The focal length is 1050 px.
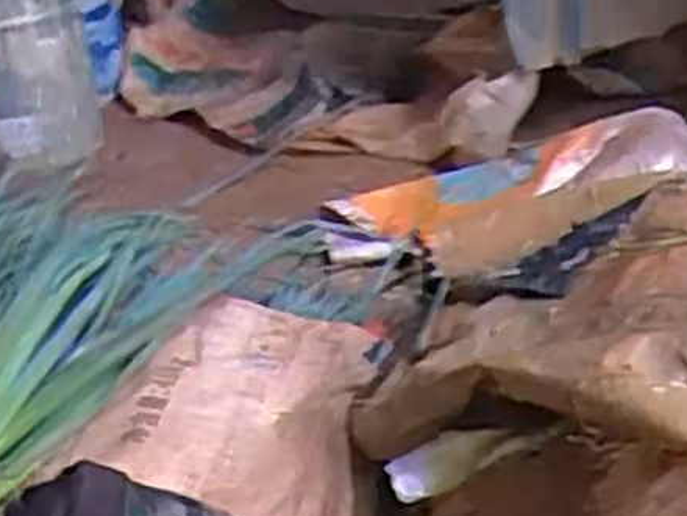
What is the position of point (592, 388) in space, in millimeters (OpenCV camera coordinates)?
(143, 75, 614)

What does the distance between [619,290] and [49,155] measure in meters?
1.282

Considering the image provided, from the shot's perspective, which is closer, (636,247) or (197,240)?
(636,247)

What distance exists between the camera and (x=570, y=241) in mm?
919

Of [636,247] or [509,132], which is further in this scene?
[509,132]

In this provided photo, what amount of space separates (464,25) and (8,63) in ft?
3.319

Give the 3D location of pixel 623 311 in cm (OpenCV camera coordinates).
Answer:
(20.2, 3.9, 77.0)

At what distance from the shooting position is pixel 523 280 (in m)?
0.909

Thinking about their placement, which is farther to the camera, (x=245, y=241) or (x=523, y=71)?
(x=523, y=71)

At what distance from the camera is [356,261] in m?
1.450

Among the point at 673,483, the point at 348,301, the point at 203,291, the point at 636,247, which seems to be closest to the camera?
the point at 673,483

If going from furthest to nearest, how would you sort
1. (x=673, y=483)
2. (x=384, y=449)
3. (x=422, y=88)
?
(x=422, y=88)
(x=384, y=449)
(x=673, y=483)

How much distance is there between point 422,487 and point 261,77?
1.292 m

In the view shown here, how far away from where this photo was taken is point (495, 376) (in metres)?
0.650

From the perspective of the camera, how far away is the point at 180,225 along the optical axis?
1272mm

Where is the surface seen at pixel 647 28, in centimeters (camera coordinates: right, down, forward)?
(68.5, -51.7, 239.6)

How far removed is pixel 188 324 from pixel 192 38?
4.414ft

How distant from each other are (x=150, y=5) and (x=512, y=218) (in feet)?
4.999

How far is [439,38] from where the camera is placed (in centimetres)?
234.5

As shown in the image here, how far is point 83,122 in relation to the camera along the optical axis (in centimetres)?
190.7

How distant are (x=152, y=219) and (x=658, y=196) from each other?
20.69 inches

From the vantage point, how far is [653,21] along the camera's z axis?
2337 millimetres

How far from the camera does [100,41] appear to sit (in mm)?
2055
